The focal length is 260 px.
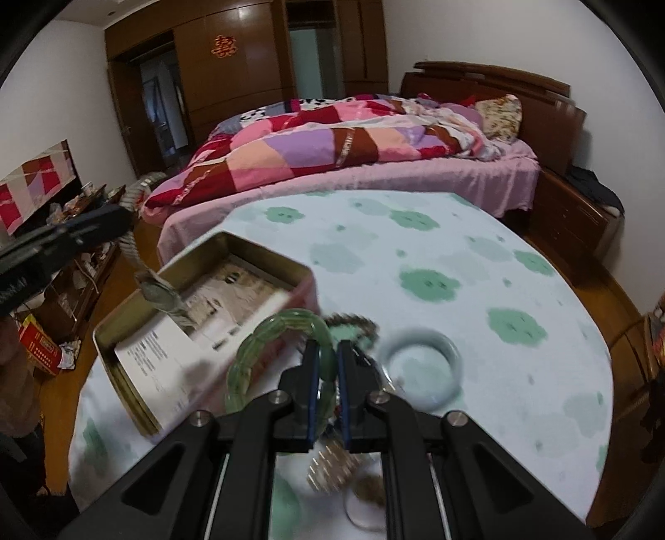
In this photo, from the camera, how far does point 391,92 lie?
2.65 m

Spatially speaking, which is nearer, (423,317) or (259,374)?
(259,374)

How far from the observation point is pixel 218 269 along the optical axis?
300 millimetres

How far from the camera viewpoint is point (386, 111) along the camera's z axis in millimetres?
1124

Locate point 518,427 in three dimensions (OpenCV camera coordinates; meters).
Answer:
(0.155, 0.114, 0.134)

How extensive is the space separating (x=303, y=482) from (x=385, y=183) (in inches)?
36.65

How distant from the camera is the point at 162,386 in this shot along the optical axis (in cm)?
18.7

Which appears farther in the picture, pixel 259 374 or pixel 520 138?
pixel 520 138

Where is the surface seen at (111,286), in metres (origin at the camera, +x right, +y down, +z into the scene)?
(-1.417, 0.016, 1.257)

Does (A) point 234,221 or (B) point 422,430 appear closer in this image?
(B) point 422,430

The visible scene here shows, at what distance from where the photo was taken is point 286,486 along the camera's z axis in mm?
136

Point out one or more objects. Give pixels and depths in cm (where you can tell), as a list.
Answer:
- green bangle (283, 353)
- tin (200, 299): 26.6 cm

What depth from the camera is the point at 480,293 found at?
235mm

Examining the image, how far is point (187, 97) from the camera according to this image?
2.12m

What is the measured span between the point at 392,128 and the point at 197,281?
106.4 centimetres

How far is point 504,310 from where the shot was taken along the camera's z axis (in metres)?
0.21

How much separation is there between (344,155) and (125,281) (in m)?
1.50

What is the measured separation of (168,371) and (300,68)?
413.9 centimetres
